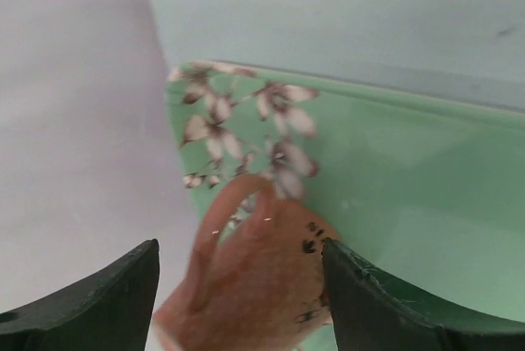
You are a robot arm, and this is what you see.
Say whether the tray @ (426, 183) is left of the gripper.
No
my fingertips and the tan mug, less than 6 centimetres apart?
Yes
